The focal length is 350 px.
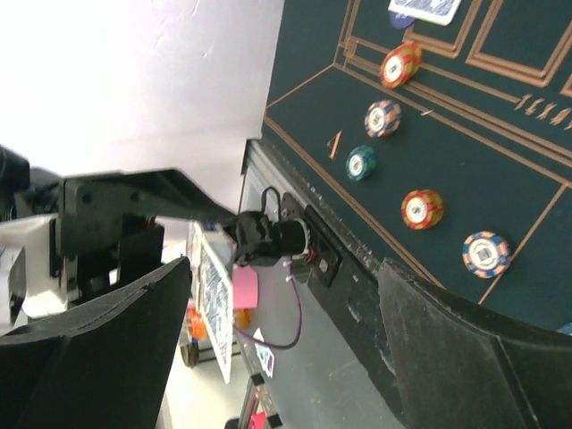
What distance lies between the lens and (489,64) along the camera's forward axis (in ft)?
1.009

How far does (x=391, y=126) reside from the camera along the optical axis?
404mm

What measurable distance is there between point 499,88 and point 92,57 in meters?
0.610

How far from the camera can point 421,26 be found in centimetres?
36.8

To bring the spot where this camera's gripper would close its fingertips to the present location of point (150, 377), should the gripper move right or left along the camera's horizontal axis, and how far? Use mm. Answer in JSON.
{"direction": "left", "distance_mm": 40}

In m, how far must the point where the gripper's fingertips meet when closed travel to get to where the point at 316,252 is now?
0.445

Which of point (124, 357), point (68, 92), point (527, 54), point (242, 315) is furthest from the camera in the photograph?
point (242, 315)

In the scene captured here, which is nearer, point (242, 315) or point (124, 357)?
point (124, 357)

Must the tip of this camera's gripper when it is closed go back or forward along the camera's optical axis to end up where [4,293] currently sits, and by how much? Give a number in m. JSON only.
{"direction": "forward", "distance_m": 0.059}

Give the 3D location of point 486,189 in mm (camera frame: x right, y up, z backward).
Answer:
(184, 26, -319)

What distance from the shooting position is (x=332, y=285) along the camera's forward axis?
566mm

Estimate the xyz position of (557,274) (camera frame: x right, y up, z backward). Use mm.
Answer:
(214, -45, -273)

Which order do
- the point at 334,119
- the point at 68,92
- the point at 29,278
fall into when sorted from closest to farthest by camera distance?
the point at 29,278 → the point at 334,119 → the point at 68,92

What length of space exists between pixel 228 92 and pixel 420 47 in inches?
17.31

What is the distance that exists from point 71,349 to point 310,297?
58.0 centimetres

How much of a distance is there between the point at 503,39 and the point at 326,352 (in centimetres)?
50.0

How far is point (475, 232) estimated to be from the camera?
1.089 ft

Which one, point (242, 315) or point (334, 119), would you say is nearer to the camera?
point (334, 119)

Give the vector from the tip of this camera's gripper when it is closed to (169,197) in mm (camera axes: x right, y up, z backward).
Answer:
(-91, 36, -129)

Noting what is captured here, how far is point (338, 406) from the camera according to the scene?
576 mm

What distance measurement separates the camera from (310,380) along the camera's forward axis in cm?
65.5

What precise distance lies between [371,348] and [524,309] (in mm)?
232

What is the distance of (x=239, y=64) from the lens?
0.691 m

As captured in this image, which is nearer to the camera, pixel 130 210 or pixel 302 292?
pixel 130 210

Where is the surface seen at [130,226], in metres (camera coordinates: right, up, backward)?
(-0.128, -0.007, -0.286)

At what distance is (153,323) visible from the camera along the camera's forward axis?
107 millimetres
